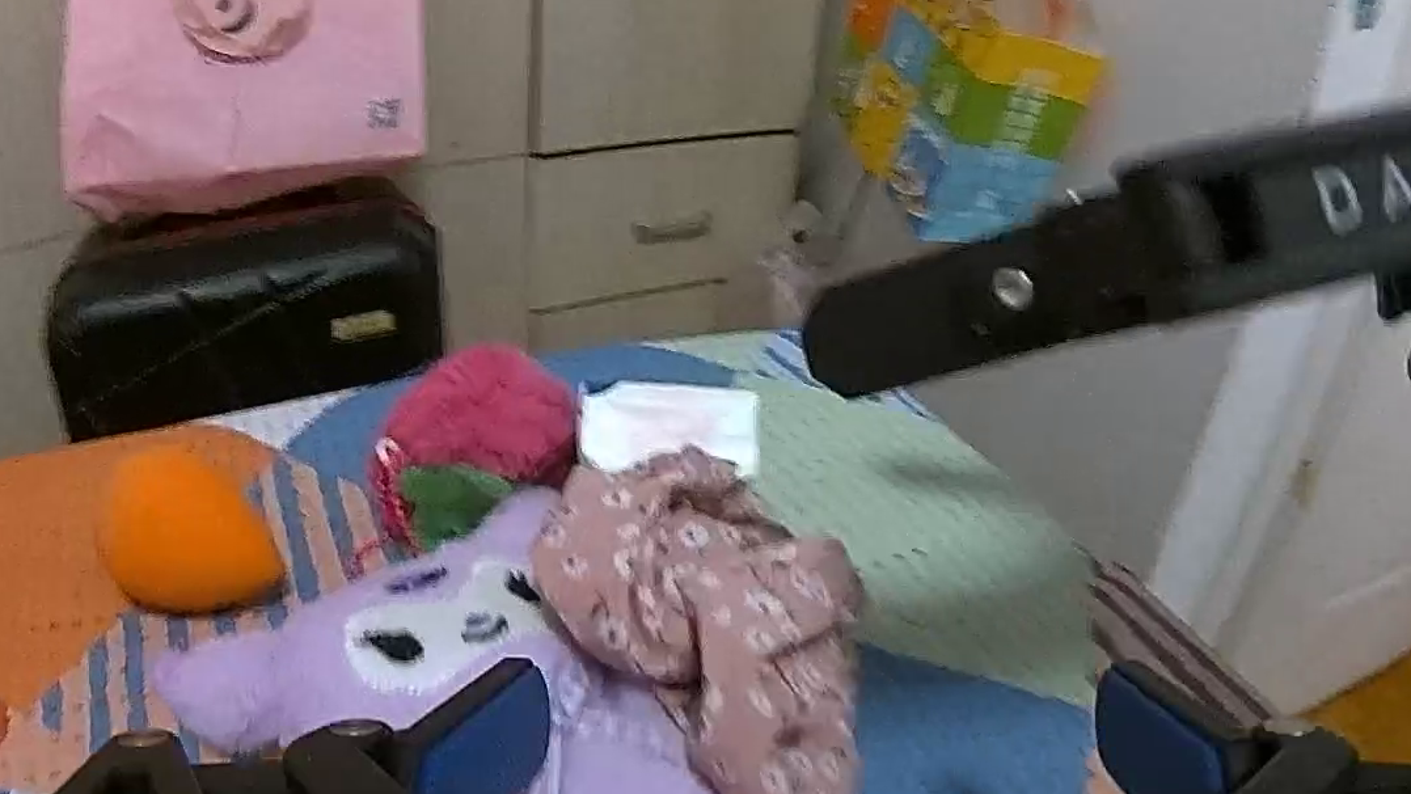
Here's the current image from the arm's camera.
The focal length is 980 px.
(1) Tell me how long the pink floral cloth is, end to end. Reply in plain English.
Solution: It measures roughly 78 mm.
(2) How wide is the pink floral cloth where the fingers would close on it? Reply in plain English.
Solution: Close to 46 mm.
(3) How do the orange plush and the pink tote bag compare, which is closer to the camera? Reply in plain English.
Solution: The orange plush is closer to the camera.
